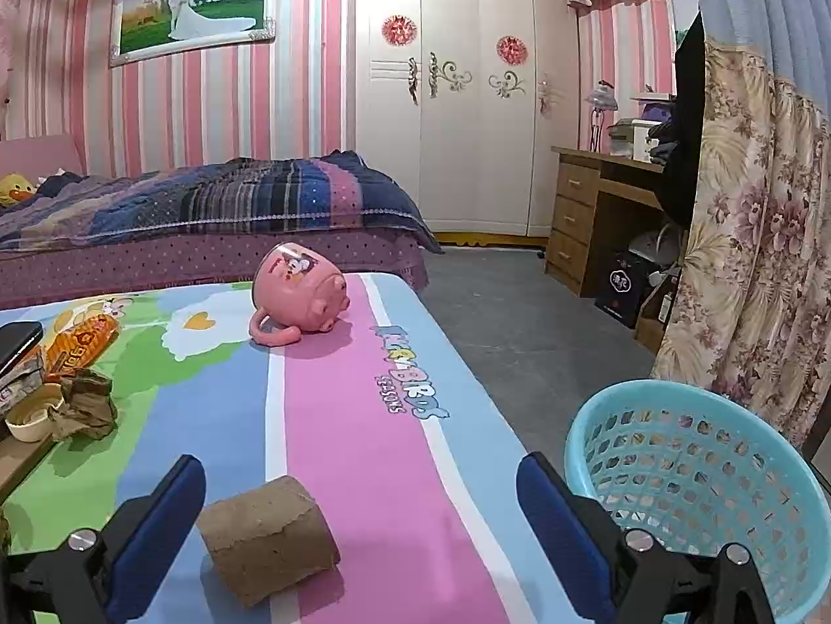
**Question:** Which is narrower when measured in real life, the brown cardboard-like roll or the pink toy?
**Answer:** brown cardboard-like roll

**Question:** With the pink toy as the goal, is the required motion of the blue basket @ (683,464) to the left or to the right in the image?
**Answer:** left

**Question:** Depth relative to the camera, the brown cardboard-like roll vs the blue basket @ (683,464): closer or farther?
**Answer:** closer

**Question:** Which way does the pink toy need to move relative to the camera to reach the brown cardboard-like roll, farther or closer?
**Answer:** closer

